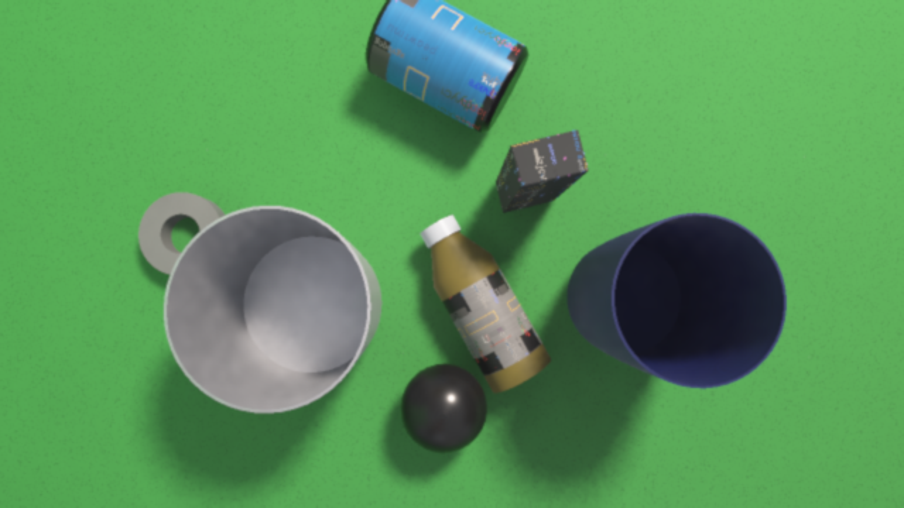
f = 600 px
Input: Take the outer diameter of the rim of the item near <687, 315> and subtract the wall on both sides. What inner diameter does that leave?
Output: 3.9 in
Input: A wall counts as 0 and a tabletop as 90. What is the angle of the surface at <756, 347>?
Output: 0 degrees
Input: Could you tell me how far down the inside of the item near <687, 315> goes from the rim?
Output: 5.9 in
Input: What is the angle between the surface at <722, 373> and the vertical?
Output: 0 degrees
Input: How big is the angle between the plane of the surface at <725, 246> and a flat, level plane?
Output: 90 degrees
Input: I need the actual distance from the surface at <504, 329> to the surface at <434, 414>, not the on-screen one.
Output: 3.2 in
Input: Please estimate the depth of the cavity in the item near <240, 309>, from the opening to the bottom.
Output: 4.8 in
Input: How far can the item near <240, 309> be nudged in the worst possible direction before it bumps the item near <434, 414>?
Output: 1.6 in
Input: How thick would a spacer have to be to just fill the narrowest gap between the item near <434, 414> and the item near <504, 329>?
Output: 0.2 in
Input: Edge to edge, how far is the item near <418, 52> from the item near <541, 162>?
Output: 1.4 in
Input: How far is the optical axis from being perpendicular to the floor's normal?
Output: 86 degrees
